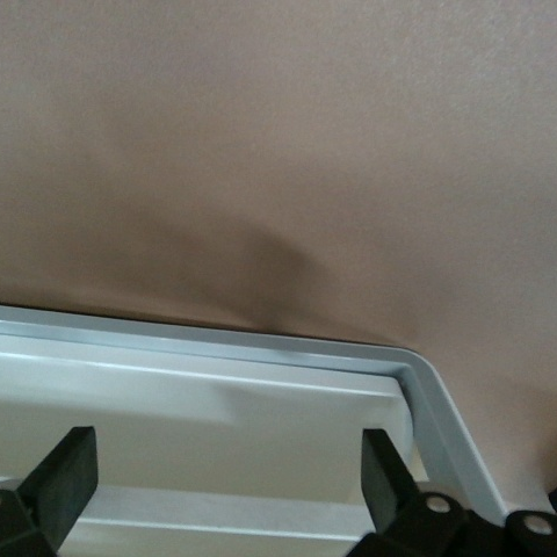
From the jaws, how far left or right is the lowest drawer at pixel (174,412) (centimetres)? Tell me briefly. About 2.8cm to the left, I think.
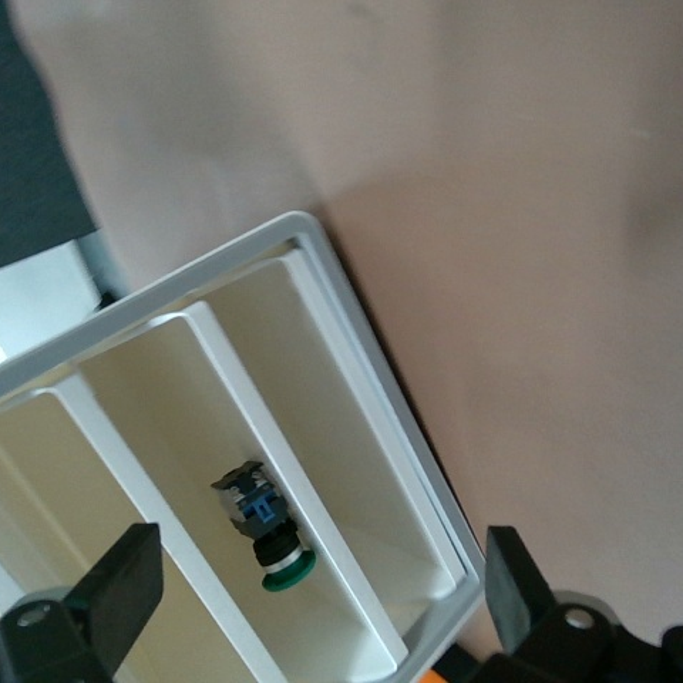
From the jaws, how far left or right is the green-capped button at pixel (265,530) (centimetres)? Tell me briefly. About 4.8cm to the left, I think.
